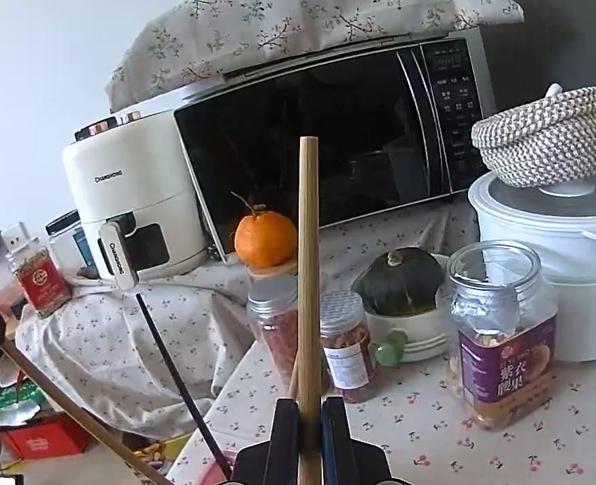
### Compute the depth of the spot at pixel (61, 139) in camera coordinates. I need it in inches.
34.9 in.

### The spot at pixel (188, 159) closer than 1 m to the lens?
Yep.

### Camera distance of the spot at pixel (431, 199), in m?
0.630 m.

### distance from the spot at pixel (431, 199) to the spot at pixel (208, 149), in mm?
345 mm.

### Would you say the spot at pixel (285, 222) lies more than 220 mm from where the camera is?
Yep.

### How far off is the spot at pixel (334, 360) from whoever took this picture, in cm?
42.7 cm.

